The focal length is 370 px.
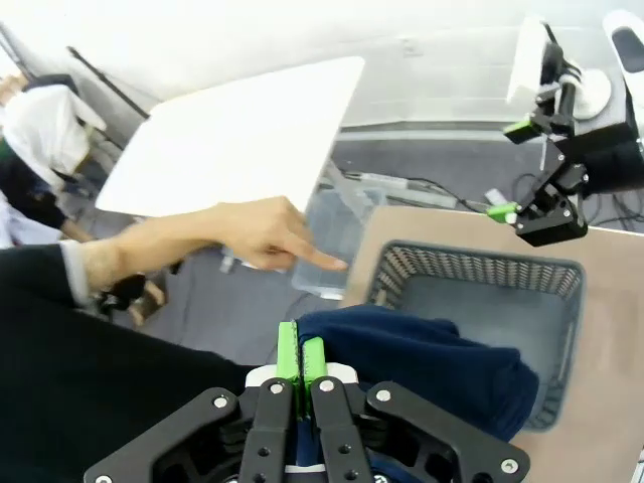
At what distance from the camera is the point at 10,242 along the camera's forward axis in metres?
1.411

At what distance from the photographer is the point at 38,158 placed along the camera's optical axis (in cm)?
207.7

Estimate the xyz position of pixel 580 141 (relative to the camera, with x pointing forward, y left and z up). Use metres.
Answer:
(0.204, -0.182, 0.072)

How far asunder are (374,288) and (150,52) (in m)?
2.220

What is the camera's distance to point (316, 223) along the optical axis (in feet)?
6.067

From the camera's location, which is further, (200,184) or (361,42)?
(361,42)

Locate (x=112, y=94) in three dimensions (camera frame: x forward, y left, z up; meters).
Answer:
(2.368, 1.651, 1.176)

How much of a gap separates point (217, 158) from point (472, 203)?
1.147 m

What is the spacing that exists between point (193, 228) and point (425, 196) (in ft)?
4.679

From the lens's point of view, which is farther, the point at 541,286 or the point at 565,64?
the point at 541,286

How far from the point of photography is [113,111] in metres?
2.633

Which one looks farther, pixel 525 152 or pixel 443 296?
pixel 525 152

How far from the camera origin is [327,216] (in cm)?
185.7

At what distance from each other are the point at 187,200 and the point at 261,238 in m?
0.713

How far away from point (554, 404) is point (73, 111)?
3.111 m

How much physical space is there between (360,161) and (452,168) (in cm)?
53.1

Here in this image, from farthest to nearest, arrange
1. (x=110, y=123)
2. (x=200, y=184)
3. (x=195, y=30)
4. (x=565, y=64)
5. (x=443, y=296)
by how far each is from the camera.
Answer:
(x=110, y=123)
(x=195, y=30)
(x=200, y=184)
(x=443, y=296)
(x=565, y=64)

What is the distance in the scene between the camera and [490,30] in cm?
117.5

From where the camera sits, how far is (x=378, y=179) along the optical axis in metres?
1.850

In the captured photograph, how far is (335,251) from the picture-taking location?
1.758m

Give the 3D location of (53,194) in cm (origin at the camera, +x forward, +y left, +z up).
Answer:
(200.4, 183.6, 33.5)

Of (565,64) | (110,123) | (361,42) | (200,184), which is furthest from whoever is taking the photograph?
(110,123)

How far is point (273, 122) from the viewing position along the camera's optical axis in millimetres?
1038
